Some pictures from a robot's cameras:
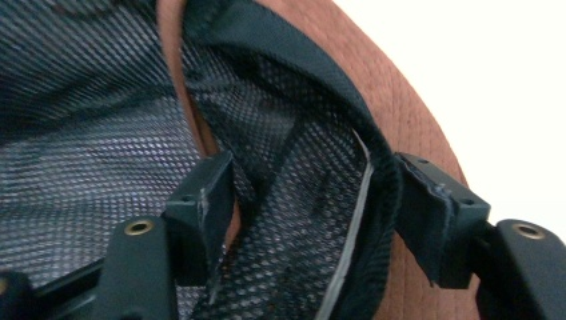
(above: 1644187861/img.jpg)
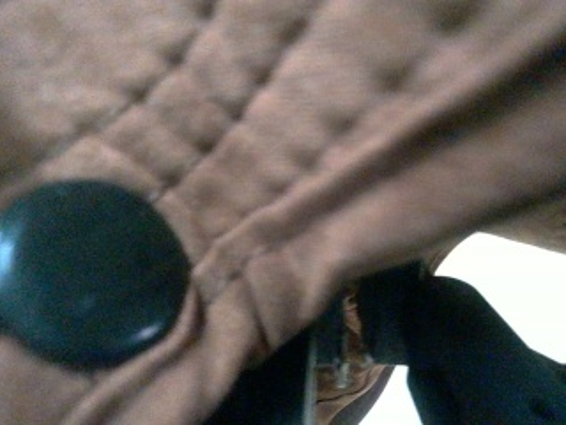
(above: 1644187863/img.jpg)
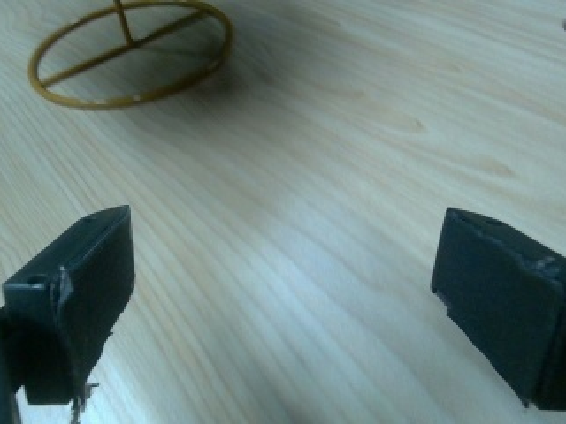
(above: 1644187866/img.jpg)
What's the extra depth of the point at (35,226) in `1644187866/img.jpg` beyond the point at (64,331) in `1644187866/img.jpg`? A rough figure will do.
Approximately 12cm.

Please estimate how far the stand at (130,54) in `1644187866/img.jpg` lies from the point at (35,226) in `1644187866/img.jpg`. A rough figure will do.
Approximately 17cm.

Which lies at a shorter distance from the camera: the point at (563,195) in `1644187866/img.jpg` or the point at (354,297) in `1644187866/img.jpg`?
The point at (354,297) in `1644187866/img.jpg`.

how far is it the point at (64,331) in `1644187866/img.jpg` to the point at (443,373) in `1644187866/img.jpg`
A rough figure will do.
Approximately 13cm.

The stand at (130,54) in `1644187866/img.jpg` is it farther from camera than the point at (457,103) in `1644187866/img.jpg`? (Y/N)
Y.

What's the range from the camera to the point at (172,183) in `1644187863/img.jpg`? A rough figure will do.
Approximately 6cm.

